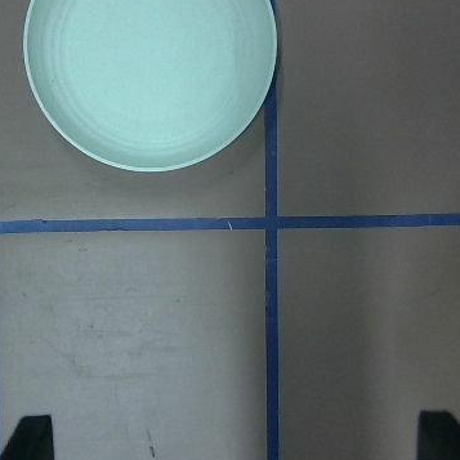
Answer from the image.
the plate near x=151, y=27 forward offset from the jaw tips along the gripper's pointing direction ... 35 cm
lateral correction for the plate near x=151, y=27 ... left
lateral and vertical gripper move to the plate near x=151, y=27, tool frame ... left by 4 cm / up by 17 cm
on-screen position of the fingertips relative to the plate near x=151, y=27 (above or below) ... below
